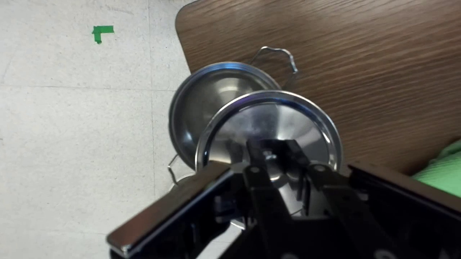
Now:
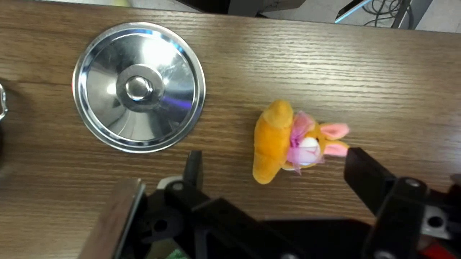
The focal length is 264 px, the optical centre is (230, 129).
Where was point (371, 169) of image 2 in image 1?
on the gripper
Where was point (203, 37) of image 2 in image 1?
out of view
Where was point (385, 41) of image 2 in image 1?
out of view
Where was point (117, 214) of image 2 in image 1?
on the gripper
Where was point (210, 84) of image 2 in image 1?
out of view
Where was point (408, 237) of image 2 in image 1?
on the gripper
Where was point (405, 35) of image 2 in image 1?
out of view
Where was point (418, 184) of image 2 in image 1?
on the gripper
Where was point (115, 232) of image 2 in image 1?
on the gripper
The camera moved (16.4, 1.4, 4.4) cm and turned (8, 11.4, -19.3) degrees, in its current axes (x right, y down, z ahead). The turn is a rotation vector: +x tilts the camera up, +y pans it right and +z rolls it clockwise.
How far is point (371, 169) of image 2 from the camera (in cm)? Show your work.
In image 1: it moves with the camera, so can't triangulate
Estimated depth ≈ 13.7 cm
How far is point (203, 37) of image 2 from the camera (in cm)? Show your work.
In image 1: out of view, so can't triangulate
Estimated depth ≈ 20.9 cm
